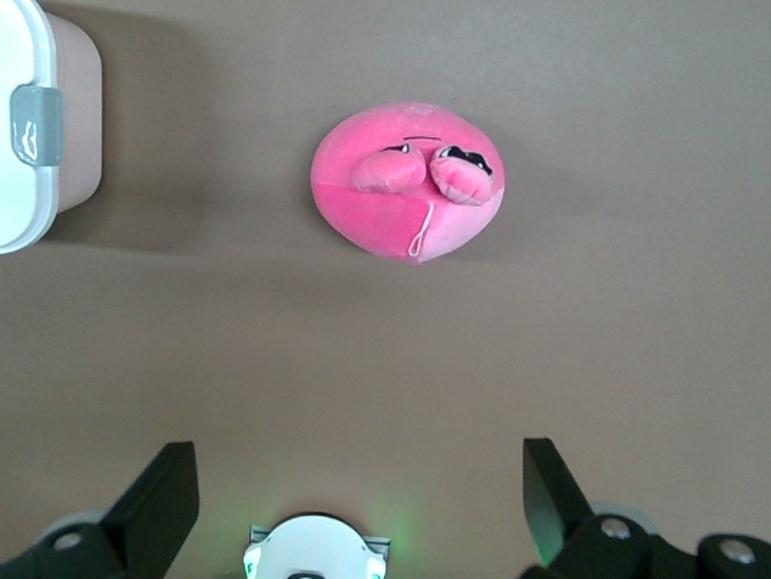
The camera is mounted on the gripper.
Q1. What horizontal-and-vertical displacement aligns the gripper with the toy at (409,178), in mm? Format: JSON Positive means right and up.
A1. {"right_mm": 22, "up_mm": 82}

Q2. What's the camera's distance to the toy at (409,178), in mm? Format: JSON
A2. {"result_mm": 428}

